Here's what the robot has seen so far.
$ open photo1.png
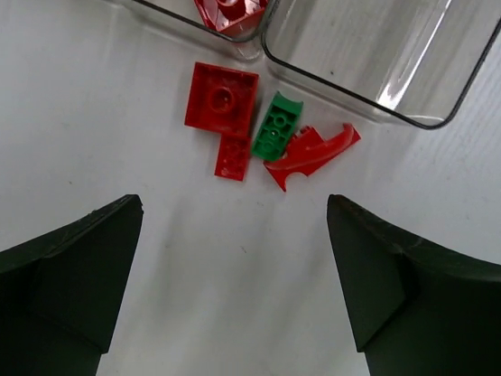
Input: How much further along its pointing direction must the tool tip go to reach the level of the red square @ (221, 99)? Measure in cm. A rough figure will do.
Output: 5
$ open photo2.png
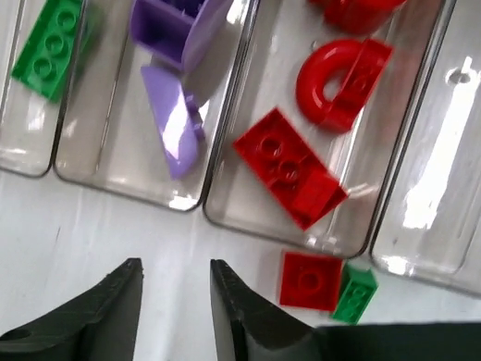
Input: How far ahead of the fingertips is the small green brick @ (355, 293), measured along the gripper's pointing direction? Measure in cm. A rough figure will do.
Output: 2
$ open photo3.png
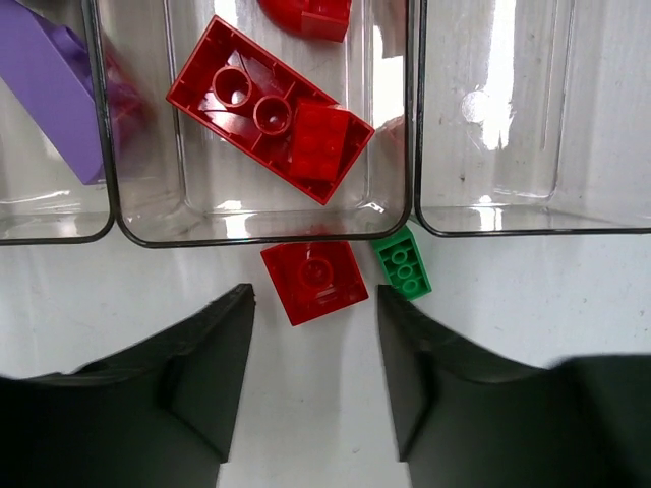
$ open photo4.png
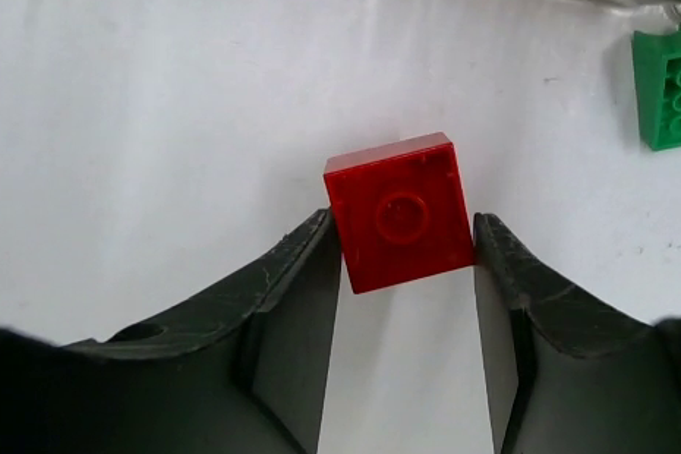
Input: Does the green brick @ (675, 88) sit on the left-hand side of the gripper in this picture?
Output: Nope
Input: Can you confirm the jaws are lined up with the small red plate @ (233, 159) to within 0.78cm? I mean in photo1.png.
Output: Nope
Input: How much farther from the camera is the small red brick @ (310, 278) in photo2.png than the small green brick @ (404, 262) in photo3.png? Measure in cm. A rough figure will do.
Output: 5
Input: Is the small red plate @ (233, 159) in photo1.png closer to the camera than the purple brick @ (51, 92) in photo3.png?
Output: Nope
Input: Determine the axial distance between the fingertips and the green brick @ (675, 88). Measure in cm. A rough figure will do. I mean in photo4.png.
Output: 4
